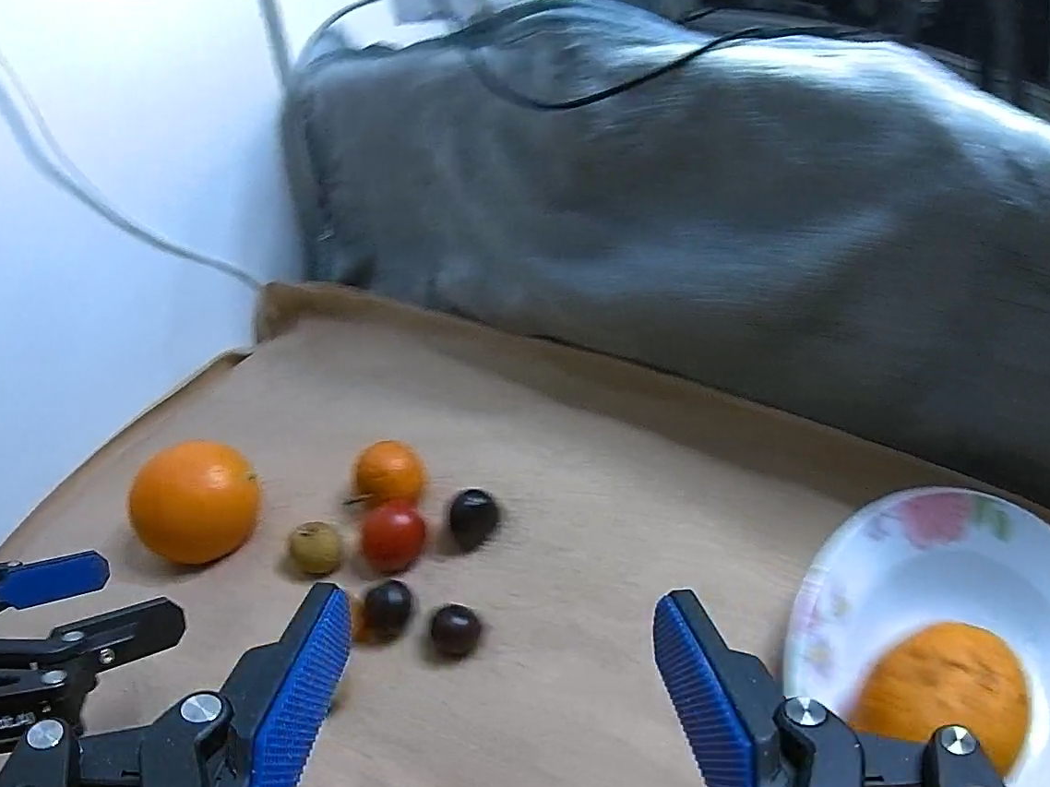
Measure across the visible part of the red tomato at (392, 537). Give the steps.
True size ≈ 3.0 cm
Edges: (361, 537), (425, 537)
Apparent size = 425 − 361 = 64 px
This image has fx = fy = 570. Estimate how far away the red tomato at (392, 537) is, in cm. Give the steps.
Distance = focal length × true size ÷ apparent size = 570 × 3.0 ÷ 64 = 26.7 cm
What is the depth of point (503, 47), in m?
0.248
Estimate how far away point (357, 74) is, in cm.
31.2
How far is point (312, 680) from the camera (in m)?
0.090
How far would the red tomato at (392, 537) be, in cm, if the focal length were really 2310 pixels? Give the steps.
Distance = focal length × true size ÷ apparent size = 2310 × 3.0 ÷ 64 = 108.3 cm
